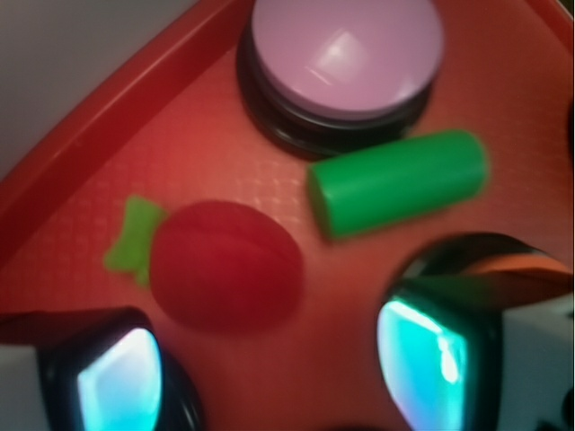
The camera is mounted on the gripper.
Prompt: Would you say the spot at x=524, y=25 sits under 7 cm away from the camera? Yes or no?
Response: No

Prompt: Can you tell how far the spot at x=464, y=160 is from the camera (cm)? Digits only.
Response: 10.2

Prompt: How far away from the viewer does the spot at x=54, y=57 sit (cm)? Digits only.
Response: 9.9

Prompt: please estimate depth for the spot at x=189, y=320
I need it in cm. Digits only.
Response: 9.8

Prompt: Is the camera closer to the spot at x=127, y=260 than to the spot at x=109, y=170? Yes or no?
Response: Yes

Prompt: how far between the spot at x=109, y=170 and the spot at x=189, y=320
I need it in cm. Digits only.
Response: 7.9

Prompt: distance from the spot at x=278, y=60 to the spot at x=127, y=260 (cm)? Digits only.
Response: 8.9

